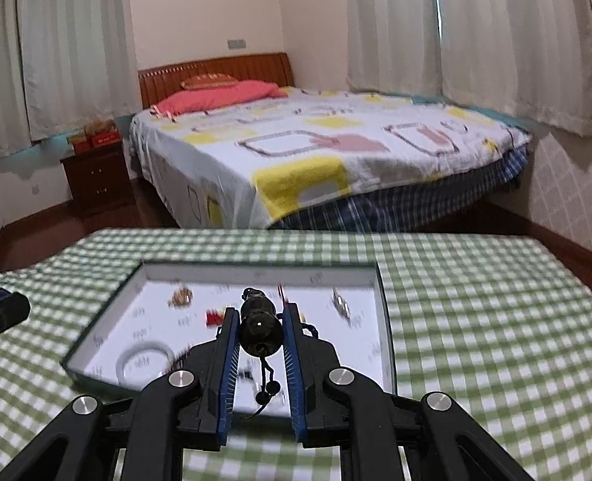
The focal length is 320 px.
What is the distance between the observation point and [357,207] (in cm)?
70.2

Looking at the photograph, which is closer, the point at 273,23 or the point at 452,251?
the point at 452,251

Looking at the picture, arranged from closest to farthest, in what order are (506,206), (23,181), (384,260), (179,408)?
(179,408)
(384,260)
(506,206)
(23,181)

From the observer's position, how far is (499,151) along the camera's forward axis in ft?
3.497

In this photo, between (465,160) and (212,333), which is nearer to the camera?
(212,333)

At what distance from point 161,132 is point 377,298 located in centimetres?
129.5

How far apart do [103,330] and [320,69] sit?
8.497ft

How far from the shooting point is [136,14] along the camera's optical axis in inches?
70.61

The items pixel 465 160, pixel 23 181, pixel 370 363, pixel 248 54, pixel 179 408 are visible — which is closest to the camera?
pixel 179 408

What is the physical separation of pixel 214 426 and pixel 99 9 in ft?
8.736

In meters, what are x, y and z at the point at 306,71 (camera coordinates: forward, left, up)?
(2.517, -0.125, 1.475)

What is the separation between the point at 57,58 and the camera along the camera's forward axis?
1.515m

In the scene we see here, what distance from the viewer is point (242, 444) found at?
0.225 m

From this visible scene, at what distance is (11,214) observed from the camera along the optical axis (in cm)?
179.2

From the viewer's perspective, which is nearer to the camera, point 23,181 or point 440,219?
point 440,219

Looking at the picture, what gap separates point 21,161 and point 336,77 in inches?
101.31

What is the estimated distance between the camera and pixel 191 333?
342mm

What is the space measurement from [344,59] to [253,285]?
2.253m

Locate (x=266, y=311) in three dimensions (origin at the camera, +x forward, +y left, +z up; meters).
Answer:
(0.118, 0.011, -0.027)

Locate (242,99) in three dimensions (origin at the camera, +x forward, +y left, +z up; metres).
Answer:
(2.013, 0.346, 0.963)

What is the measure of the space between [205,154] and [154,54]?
197.5 cm

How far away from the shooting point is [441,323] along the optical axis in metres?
0.334

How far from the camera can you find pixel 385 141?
34.08 inches
